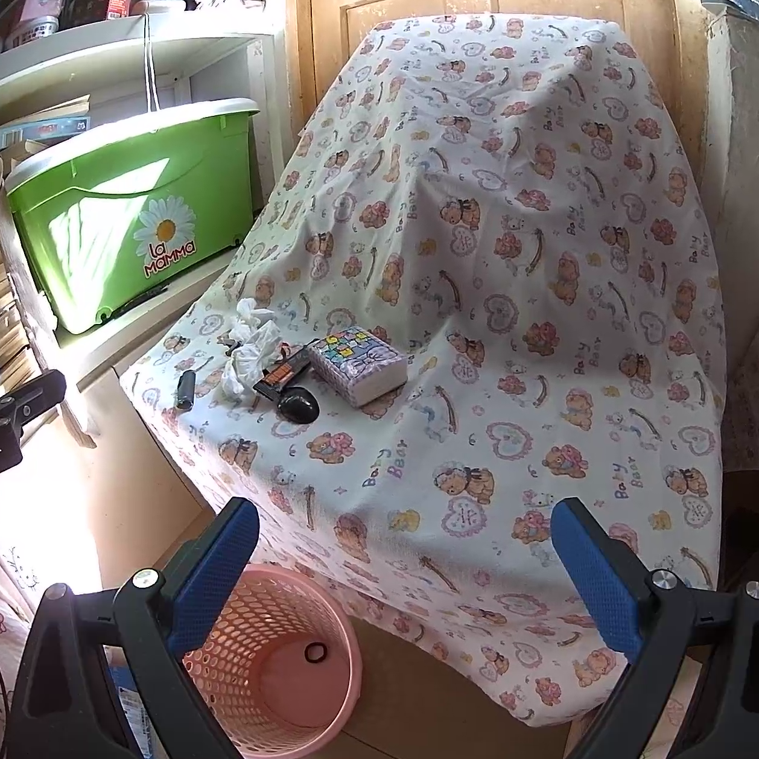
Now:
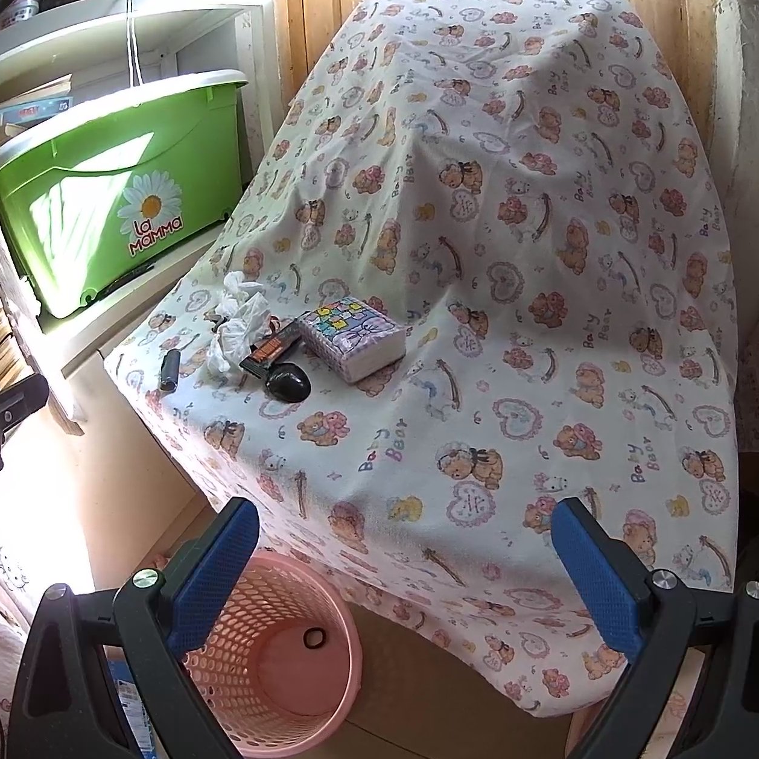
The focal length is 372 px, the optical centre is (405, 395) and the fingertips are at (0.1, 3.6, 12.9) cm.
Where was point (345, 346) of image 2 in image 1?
[351, 373]
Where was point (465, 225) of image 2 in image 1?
[464, 260]
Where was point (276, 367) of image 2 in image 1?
[287, 391]
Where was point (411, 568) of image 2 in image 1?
[409, 575]
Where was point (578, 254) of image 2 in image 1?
[570, 286]
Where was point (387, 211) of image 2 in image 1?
[392, 245]
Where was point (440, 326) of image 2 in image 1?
[440, 354]
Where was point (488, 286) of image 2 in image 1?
[485, 317]
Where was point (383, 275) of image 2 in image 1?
[387, 306]
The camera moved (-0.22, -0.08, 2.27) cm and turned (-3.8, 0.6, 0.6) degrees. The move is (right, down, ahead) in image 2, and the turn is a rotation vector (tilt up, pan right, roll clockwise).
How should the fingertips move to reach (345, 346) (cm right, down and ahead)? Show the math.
Match in image 1: (351, 373)
Lens distortion: small
Without the rotation = (351, 373) rotated by (3.8, -0.6, -0.6) degrees = (346, 349)
Parallax in y = 349 - 346 = 3 px, too small to triangulate
Estimated depth ≈ 24.9 cm
Right of the camera = (x - centre x) × depth / focal length = (345 - 405) × 24.9 / 372 = -4.0 cm
Down from the camera = (y - centre y) × depth / focal length = (346 - 395) × 24.9 / 372 = -3.3 cm
From the fingertips = (right, down, depth) - fingertips = (-4.0, -3.3, 24.9) - (0.1, 3.6, 12.9) = (-4.1, -6.9, 12.0) cm
Between the fingers? no
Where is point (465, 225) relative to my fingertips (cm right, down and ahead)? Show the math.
Match in image 1: (464, 260)
Lens distortion: too large to triangulate
Estimated depth ≈ 29.1 cm
Right of the camera ≈ 5.1 cm
Down from the camera ≈ -14.5 cm
From the fingertips = (right, down, depth) - fingertips = (5.1, -14.5, 29.1) - (0.1, 3.6, 12.9) = (5.0, -18.1, 16.2) cm
Between the fingers? no
